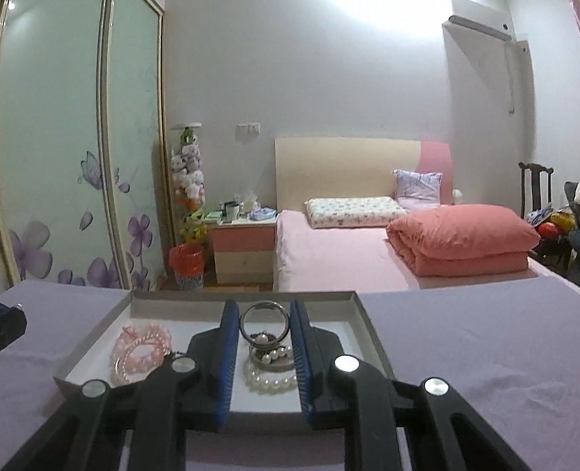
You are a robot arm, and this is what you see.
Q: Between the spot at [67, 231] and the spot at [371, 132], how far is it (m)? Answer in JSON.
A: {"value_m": 2.148}
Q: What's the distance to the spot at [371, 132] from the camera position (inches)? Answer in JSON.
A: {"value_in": 86.5}
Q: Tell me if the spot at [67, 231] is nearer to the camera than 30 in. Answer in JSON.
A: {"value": false}
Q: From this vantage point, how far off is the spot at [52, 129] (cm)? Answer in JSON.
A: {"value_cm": 89.8}
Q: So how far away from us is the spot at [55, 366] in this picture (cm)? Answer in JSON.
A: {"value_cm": 25.0}
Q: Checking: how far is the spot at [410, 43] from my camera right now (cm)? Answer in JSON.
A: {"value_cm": 200.3}
